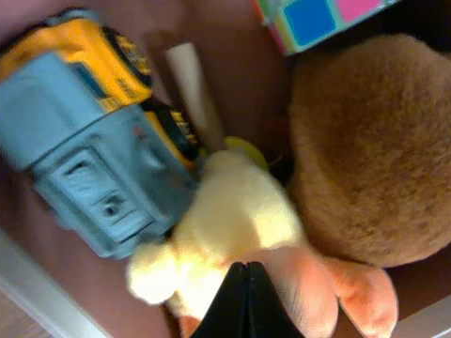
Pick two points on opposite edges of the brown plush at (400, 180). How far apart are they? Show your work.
Physical span ≈ 8.5 cm
Opposite edges: (400, 36), (400, 264)
Apparent span = 264 - 36 = 228 px
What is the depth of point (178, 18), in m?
0.158
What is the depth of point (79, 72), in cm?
10.7
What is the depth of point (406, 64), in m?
0.103
